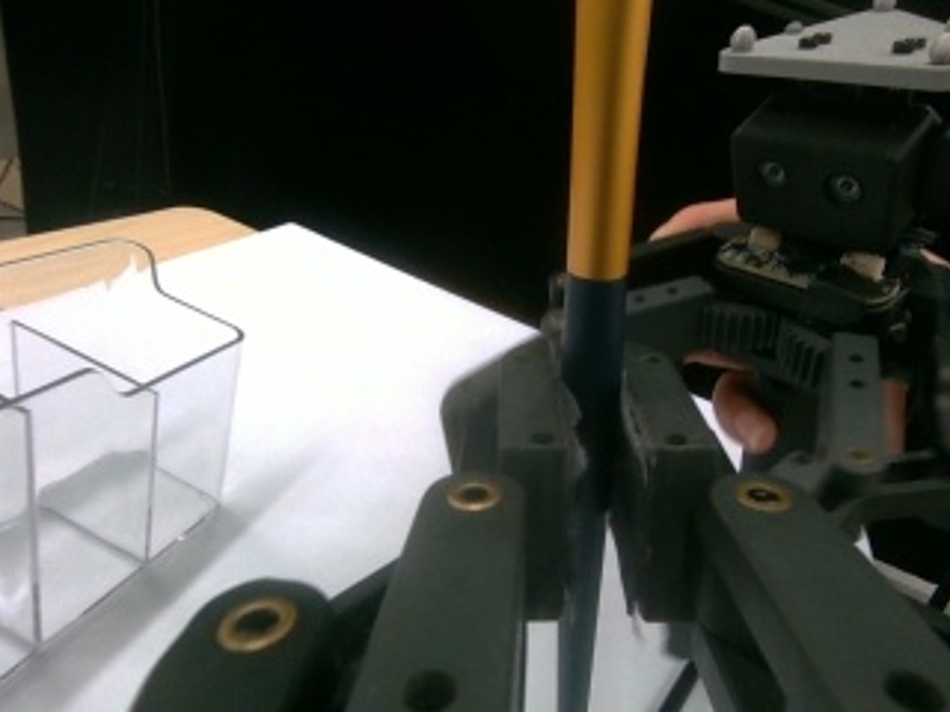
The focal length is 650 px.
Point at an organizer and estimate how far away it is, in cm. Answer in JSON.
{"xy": [46, 529], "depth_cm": 18.1}
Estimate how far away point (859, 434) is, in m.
0.124
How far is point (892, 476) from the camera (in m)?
0.124
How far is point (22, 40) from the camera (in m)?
0.947
